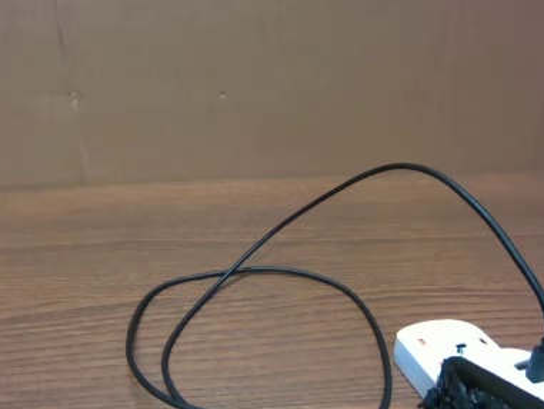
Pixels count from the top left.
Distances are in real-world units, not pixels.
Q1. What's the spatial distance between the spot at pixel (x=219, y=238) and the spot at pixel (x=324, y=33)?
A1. 28.5 cm

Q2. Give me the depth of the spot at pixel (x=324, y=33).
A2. 58.0 cm

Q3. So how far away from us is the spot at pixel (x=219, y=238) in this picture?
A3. 50.1 cm

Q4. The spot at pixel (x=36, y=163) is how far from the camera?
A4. 59.8 cm

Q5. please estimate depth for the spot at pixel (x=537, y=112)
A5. 66.1 cm

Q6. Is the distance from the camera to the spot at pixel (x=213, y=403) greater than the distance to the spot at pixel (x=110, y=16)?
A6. no

